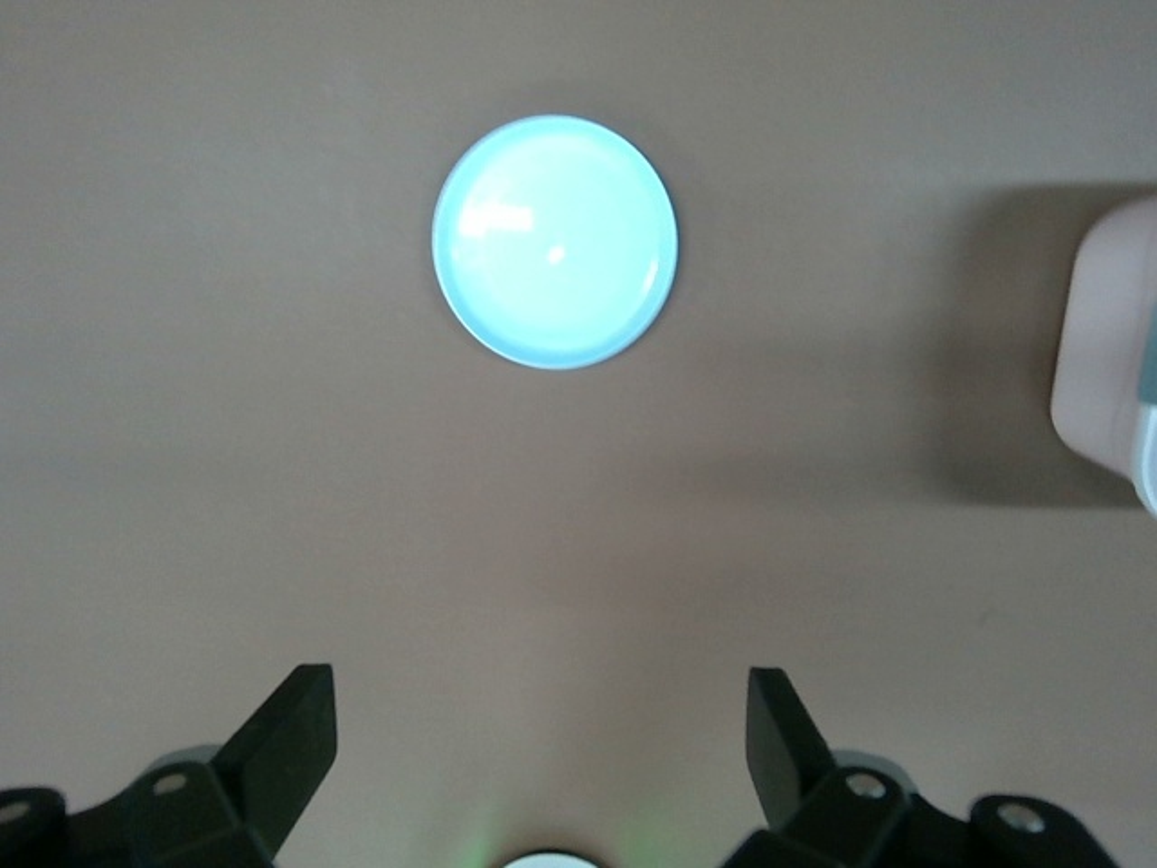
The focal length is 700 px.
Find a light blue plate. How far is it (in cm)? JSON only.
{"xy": [555, 239], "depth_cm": 54.2}
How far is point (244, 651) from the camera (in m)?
0.644
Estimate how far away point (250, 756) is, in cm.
11.4
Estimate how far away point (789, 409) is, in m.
0.574
